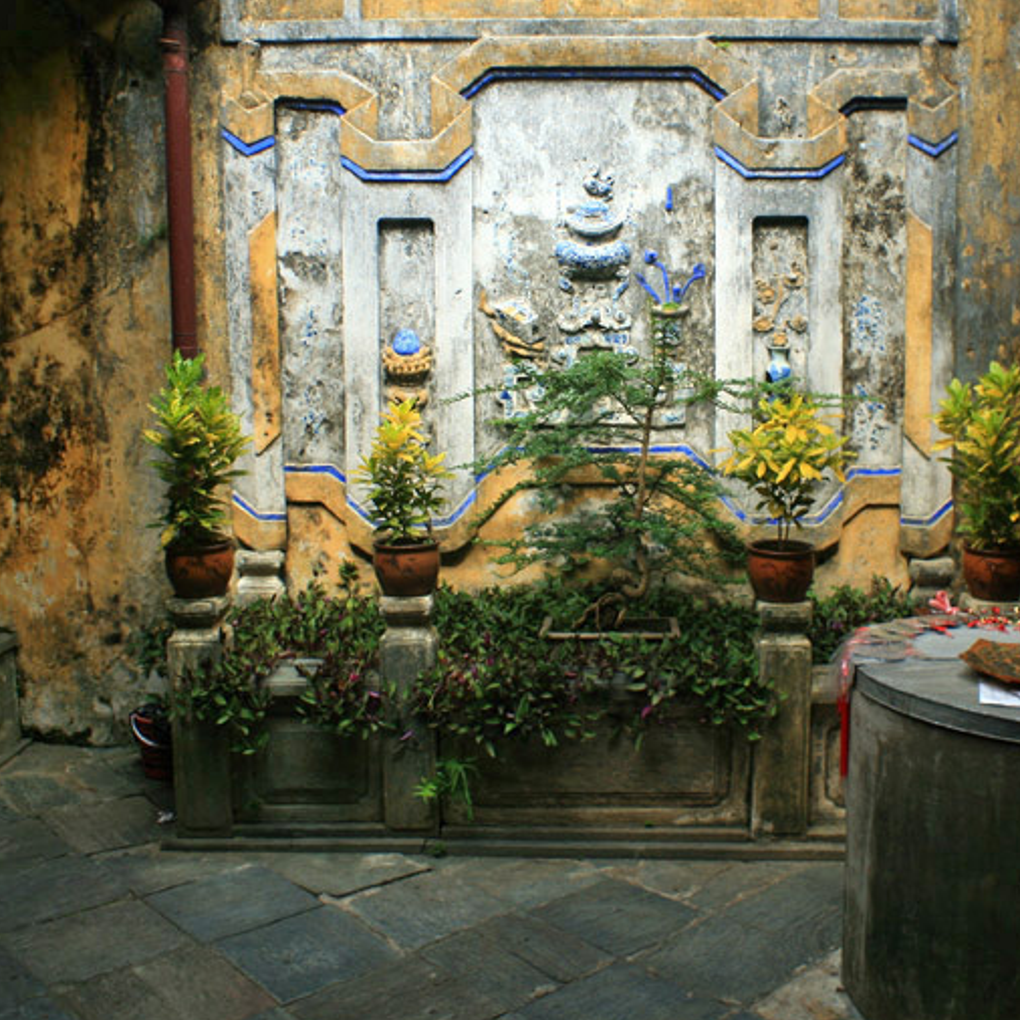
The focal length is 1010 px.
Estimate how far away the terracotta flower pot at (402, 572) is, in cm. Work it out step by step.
Edge pixels: (373, 566), (440, 566)
Real size ≈ 30.1 cm
Size in pixels = 440 - 373 = 67 px
Depth = focal length · real size / size in pixels = 1010 · 30.1 / 67 = 453.7 cm
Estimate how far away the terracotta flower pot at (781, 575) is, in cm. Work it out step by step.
Edge pixels: (747, 571), (814, 571)
Real size ≈ 29.8 cm
Size in pixels = 814 - 747 = 67 px
Depth = focal length · real size / size in pixels = 1010 · 29.8 / 67 = 449.2 cm
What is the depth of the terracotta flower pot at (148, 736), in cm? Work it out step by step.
Edge pixels: (146, 702), (166, 782)
Real size ≈ 40.3 cm
Size in pixels = √((166 - 146)² + (782 - 702)²) = 82 px
Depth = focal length · real size / size in pixels = 1010 · 40.3 / 82 = 496.4 cm
